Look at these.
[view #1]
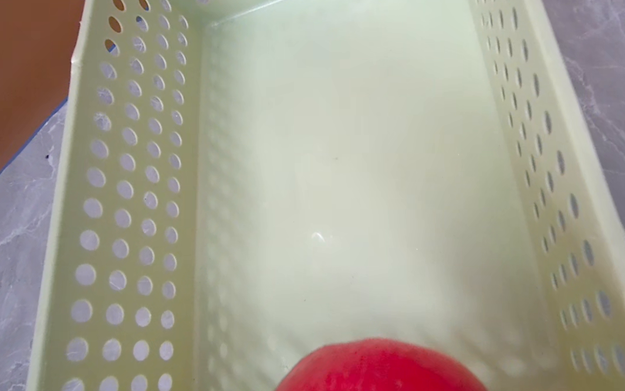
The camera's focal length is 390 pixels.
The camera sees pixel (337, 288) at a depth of 0.207 meters.
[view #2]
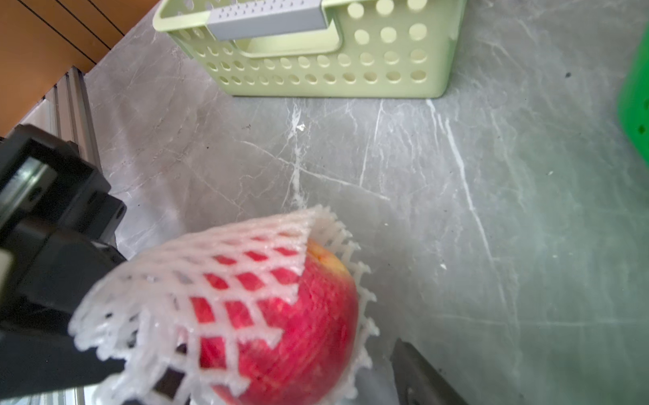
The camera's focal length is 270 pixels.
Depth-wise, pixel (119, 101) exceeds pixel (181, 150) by 0.080 meters.
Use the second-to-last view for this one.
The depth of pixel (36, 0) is 0.379 meters.
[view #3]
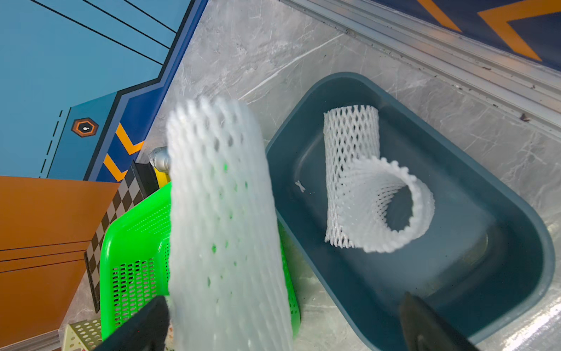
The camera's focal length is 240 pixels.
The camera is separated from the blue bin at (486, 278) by 0.210 meters.
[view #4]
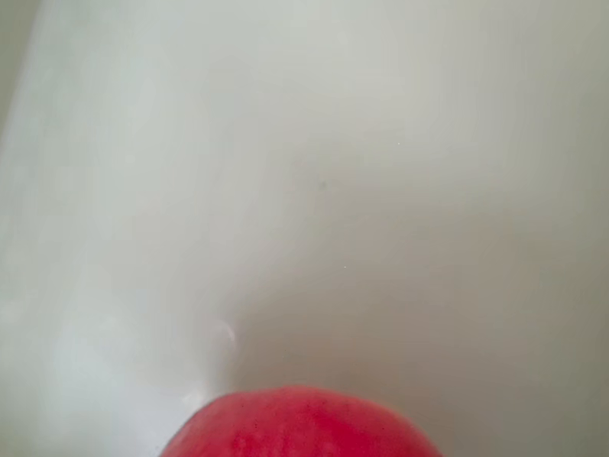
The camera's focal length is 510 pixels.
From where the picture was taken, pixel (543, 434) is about 0.126 meters away.
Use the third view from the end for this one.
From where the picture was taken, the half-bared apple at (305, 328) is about 0.077 meters away.
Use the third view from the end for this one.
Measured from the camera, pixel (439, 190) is 0.166 meters away.
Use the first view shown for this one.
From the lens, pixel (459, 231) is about 0.190 meters away.
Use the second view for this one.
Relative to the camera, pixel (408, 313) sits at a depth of 0.147 meters.
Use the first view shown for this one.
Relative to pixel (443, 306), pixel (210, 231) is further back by 0.071 meters.
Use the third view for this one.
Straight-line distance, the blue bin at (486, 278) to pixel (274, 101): 0.319 meters.
